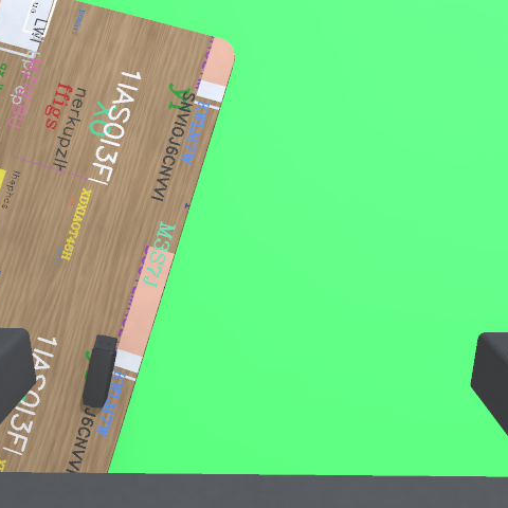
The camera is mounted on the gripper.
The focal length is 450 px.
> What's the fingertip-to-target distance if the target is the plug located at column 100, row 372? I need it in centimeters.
23.9 cm
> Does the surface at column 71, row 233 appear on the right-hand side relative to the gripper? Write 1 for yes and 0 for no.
0
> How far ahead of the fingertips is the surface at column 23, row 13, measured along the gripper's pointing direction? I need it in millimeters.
279 mm
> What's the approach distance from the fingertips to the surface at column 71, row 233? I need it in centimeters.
22.1 cm
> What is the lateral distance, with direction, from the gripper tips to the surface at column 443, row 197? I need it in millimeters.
right: 124 mm
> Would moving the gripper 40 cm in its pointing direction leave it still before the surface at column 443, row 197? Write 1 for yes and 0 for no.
0
